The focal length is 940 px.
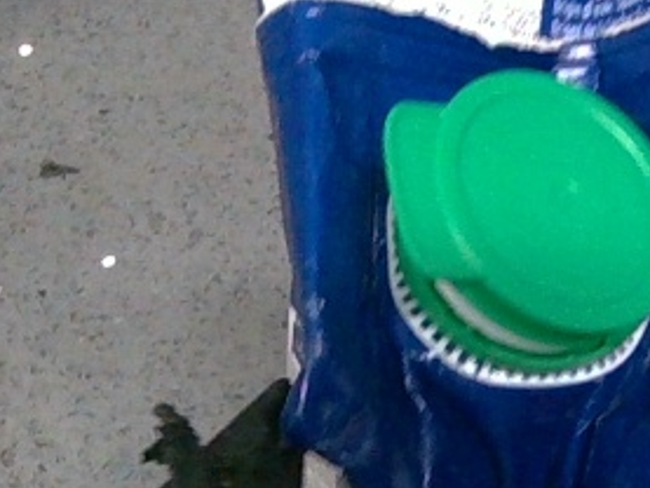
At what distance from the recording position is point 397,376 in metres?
0.086

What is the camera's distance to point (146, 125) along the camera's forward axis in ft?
1.178

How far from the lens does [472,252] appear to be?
77 mm

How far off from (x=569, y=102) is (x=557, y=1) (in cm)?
1.3

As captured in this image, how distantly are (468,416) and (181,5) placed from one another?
1.110 ft

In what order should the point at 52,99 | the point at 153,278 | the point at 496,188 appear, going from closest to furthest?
1. the point at 496,188
2. the point at 153,278
3. the point at 52,99

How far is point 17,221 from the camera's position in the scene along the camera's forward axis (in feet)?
1.098

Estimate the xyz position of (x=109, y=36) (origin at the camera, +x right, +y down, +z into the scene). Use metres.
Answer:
(-0.083, -0.082, 0.386)

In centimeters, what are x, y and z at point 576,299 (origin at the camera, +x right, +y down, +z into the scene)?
(2.1, 0.5, 7.7)

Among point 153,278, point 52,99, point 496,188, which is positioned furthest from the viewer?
point 52,99

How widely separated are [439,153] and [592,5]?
2.6 centimetres

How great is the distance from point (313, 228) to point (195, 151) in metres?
0.272

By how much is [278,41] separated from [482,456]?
44mm

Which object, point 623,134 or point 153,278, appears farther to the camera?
point 153,278

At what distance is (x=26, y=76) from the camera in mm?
374

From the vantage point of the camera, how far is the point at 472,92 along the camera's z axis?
84 mm

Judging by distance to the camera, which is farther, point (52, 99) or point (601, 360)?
point (52, 99)

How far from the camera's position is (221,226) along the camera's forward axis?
0.332m

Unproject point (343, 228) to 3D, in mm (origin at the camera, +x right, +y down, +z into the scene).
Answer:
(2, -1, 85)

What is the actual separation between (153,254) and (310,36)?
9.62 inches

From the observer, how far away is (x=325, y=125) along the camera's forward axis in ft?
0.283

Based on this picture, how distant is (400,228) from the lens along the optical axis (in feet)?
0.268
